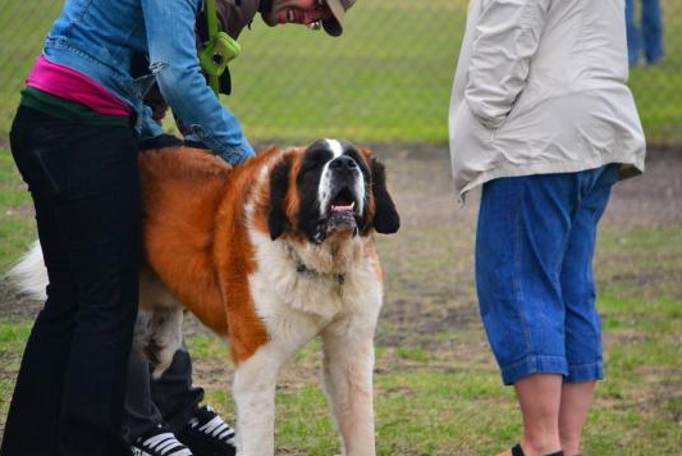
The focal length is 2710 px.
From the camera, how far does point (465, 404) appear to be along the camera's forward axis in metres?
13.6

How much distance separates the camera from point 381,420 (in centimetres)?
1301

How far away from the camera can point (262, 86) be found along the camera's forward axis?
31.0m

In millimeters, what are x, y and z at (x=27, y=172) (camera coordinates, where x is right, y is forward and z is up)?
(-1083, 9356, 192)

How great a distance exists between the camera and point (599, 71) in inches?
414

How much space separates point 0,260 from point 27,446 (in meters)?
7.10

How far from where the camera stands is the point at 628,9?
33.2m

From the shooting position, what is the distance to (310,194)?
29.6ft

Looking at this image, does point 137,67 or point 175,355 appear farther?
point 175,355

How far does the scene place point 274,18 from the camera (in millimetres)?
10383

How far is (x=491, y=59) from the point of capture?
10346 mm

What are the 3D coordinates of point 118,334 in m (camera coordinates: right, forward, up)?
(-0.78, 9.47, -0.37)

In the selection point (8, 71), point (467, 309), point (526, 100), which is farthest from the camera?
point (8, 71)

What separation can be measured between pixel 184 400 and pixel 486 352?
13.8 feet

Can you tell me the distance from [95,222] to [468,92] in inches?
76.8

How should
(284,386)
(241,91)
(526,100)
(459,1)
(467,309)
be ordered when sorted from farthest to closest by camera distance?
(459,1), (241,91), (467,309), (284,386), (526,100)

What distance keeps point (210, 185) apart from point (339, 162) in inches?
44.4

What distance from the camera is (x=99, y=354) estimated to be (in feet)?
30.8

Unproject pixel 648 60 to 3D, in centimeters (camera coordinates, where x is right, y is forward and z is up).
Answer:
(417, 3680, 227)

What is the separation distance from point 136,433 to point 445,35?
1187 inches

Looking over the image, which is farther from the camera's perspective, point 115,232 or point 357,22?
point 357,22

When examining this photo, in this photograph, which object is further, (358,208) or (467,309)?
(467,309)

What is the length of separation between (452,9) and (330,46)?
2.51 m
